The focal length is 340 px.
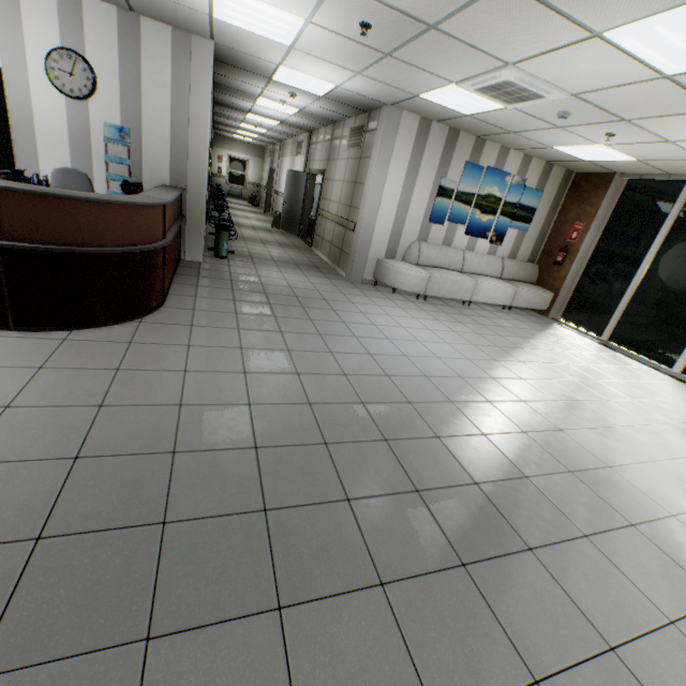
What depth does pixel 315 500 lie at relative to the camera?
2.04 meters

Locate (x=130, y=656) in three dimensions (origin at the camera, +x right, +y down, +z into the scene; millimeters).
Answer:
(-770, 1135, 1241)

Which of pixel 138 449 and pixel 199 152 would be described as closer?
pixel 138 449

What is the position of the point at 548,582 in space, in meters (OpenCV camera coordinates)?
(1.12, 1.31, 1.87)

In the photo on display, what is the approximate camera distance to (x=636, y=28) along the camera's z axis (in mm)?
2645

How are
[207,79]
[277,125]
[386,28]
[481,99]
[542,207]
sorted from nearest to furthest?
[386,28]
[481,99]
[207,79]
[542,207]
[277,125]

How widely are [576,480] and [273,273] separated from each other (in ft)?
18.5

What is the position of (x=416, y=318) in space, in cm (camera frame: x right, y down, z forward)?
(127, -42, 595)

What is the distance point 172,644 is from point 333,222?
847cm

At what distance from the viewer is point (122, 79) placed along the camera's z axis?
4957 mm

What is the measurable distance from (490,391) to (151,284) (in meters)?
3.97

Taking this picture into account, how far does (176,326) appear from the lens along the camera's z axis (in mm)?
3725

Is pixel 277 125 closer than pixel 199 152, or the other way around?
pixel 199 152

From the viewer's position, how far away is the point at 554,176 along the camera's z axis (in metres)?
7.95

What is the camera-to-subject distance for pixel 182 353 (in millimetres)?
3244

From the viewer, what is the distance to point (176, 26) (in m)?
4.80

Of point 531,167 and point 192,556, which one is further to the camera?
point 531,167

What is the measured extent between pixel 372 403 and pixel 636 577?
2.02m

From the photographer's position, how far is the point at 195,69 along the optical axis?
5133 millimetres

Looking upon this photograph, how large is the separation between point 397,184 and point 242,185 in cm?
1826

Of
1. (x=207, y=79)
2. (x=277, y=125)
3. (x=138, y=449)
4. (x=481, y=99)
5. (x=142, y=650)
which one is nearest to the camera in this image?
(x=142, y=650)

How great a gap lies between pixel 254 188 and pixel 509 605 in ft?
79.6

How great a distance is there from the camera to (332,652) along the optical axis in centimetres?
138
